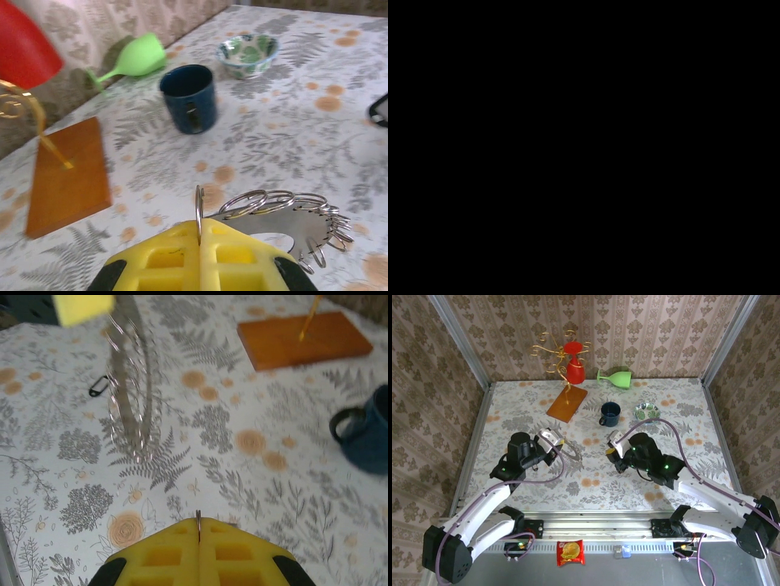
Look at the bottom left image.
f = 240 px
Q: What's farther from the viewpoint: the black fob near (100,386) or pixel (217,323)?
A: pixel (217,323)
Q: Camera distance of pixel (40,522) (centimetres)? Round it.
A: 28 cm
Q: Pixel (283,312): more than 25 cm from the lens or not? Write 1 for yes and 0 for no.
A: 1
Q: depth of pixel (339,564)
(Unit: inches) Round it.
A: 10 in
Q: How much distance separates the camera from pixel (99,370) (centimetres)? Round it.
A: 41 cm
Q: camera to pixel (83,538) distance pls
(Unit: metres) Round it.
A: 0.27 m
